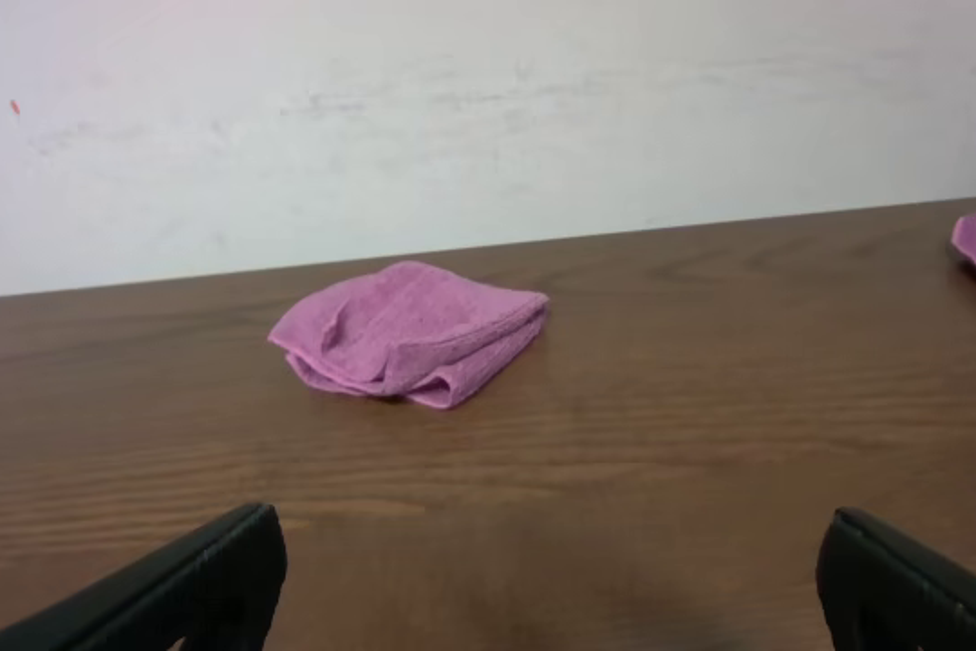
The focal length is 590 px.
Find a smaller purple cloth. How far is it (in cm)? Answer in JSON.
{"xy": [402, 349], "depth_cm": 38.5}
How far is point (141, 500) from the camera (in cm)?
34.1
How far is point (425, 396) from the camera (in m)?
0.397
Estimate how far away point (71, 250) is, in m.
0.605
